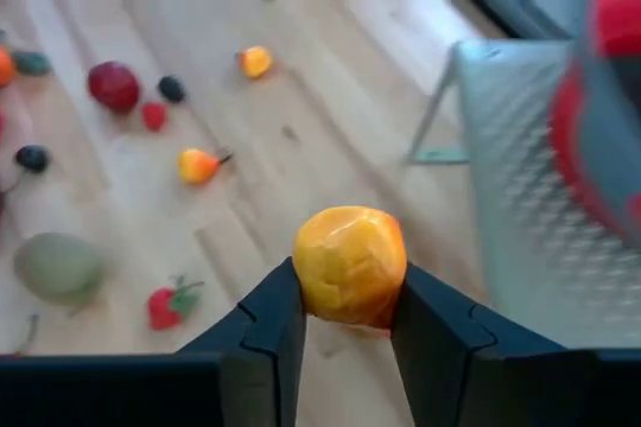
object width the small orange fruit at pixel column 348, row 256:
3 cm
viewer distance to the small red strawberry at pixel column 171, row 301:
30 cm
the small orange fruit at pixel column 348, row 256 → the small red strawberry at pixel column 171, row 301 length:
25 cm
